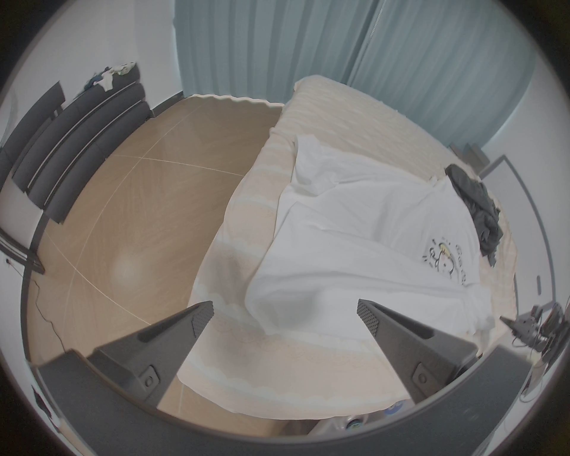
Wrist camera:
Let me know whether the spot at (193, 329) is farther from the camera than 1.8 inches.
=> yes
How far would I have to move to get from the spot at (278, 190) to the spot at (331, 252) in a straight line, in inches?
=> 5.0
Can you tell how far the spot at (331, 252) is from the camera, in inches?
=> 7.7
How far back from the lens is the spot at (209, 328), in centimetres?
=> 14.3
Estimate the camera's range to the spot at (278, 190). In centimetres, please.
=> 24.6
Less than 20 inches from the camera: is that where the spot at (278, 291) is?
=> yes
